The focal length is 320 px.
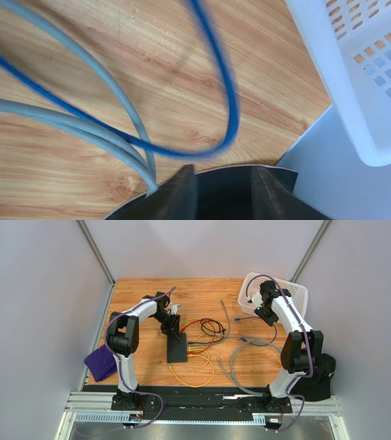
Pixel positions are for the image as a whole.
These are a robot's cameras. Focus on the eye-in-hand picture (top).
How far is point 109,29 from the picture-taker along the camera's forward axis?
8.70 inches

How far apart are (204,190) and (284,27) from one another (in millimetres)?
191

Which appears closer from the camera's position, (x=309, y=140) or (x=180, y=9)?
(x=180, y=9)

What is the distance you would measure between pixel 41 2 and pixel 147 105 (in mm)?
104

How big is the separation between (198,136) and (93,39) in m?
0.132

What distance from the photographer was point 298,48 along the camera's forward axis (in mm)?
274

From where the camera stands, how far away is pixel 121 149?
0.277 metres

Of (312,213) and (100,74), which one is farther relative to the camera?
(100,74)

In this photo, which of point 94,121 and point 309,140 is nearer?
point 94,121

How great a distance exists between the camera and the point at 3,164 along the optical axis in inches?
10.45

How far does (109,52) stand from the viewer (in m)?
0.231

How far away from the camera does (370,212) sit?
31.0 centimetres

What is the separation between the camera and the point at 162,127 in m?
0.288

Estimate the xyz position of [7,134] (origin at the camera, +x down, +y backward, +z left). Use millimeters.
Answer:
(19, -249, 138)

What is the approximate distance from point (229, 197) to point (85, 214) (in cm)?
15.7

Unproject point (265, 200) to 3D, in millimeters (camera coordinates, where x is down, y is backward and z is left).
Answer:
(28, -94, -21)

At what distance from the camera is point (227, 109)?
297mm

